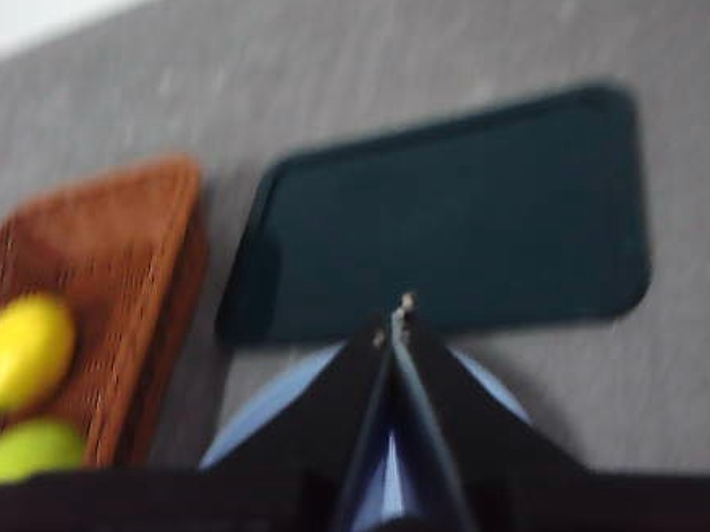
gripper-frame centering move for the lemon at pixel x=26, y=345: Left by 23.6 cm / down by 19.3 cm
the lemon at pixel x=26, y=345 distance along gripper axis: 29.9 cm
